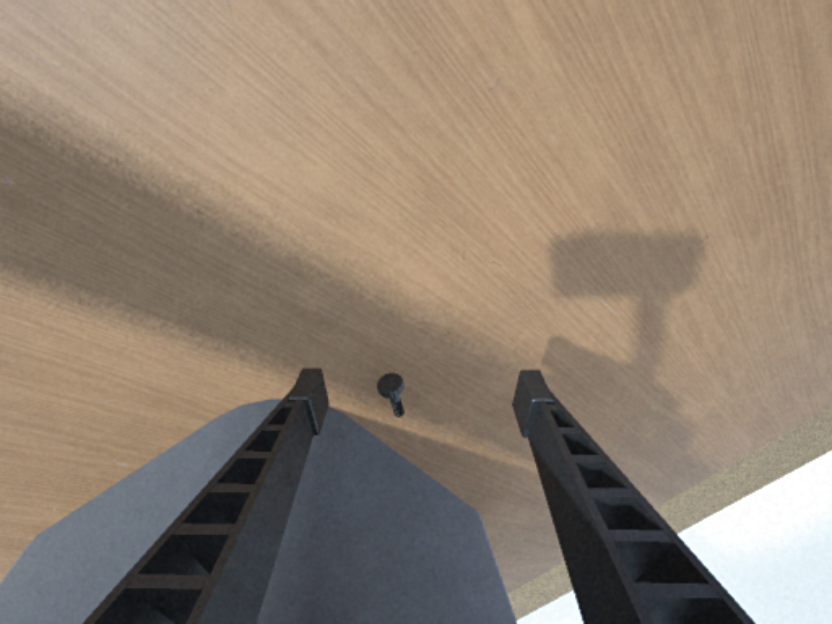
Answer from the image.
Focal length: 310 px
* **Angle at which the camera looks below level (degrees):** 55
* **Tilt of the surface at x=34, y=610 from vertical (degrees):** 0
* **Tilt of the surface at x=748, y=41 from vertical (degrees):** 90
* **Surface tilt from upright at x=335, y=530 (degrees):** 0
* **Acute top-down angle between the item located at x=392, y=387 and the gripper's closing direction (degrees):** 80
